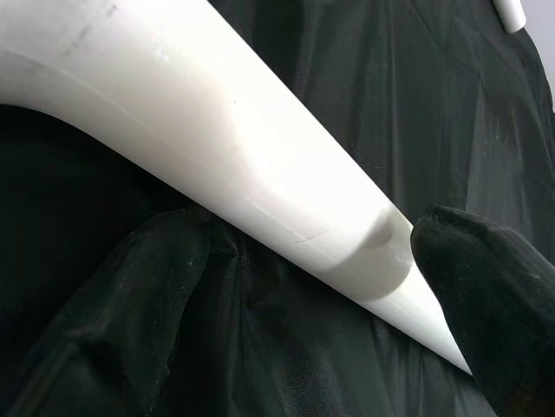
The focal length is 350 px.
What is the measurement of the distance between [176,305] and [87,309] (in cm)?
2.1

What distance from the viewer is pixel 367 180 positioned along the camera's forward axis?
0.335 ft

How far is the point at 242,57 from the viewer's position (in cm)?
7.1

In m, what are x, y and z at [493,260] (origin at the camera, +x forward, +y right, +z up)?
(0.066, 0.040, -0.009)

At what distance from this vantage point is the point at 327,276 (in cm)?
10.6

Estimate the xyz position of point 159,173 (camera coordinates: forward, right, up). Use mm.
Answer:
(77, -26, 8)

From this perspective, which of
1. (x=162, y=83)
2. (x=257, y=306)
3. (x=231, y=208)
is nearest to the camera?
(x=162, y=83)

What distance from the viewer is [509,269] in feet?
0.21

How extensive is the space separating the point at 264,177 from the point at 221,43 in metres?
0.03

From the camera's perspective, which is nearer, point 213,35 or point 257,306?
point 213,35

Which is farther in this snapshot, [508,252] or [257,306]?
[257,306]

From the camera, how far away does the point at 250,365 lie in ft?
0.34

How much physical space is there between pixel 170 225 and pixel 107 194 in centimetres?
2.0

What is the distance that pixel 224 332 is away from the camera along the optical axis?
0.10 meters

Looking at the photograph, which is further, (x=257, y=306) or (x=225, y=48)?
(x=257, y=306)

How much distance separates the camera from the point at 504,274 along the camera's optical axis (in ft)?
0.21

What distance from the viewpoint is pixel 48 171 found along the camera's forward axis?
0.256 feet

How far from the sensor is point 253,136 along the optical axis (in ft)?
0.24

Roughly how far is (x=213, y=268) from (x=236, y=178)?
0.04 metres

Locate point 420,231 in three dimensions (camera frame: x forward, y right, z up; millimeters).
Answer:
(90, 36, -6)

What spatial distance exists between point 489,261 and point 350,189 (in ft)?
0.12

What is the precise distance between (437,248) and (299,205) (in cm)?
3.4

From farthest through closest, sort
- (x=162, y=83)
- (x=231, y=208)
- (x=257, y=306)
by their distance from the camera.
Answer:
(x=257, y=306)
(x=231, y=208)
(x=162, y=83)
